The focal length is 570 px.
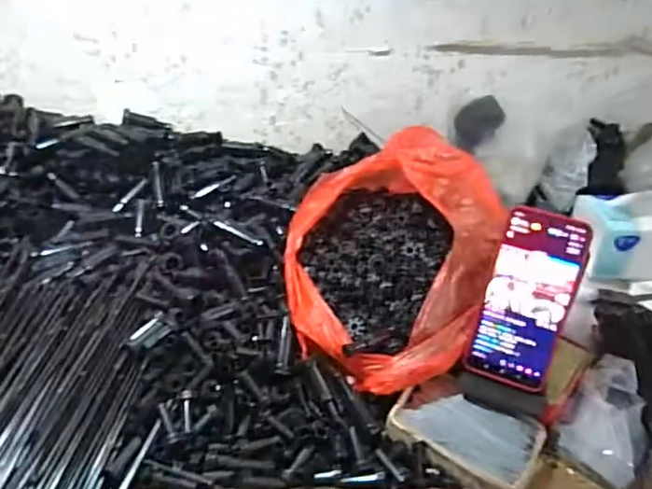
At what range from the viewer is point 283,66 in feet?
2.63

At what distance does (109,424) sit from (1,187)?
38.7 centimetres

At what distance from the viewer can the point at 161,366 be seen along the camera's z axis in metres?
0.55

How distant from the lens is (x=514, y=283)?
54.1 centimetres

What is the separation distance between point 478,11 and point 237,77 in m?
0.34

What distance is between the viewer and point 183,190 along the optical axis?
78.9 cm

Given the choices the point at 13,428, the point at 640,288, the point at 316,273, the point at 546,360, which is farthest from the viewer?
the point at 640,288

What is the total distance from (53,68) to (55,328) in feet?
1.33

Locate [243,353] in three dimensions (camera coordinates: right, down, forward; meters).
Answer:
(-0.078, 0.103, 0.542)

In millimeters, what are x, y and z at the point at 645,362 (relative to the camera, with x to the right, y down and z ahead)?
(352, 130, 631)

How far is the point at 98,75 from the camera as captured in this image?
0.79 meters

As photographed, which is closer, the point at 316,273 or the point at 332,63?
the point at 316,273

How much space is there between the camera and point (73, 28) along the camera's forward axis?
74.7 centimetres

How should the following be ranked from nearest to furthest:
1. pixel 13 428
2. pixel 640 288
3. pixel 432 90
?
pixel 13 428, pixel 640 288, pixel 432 90

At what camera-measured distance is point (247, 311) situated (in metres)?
0.59

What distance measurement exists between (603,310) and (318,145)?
454 millimetres

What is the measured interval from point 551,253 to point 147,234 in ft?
1.65

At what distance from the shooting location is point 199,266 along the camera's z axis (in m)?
0.63

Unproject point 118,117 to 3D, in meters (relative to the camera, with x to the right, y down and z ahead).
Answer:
(-0.295, -0.181, 0.816)

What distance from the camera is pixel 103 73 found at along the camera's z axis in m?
0.78

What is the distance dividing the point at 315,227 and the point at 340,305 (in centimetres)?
10.5

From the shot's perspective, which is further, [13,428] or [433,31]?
[433,31]

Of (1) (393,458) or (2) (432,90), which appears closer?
(1) (393,458)
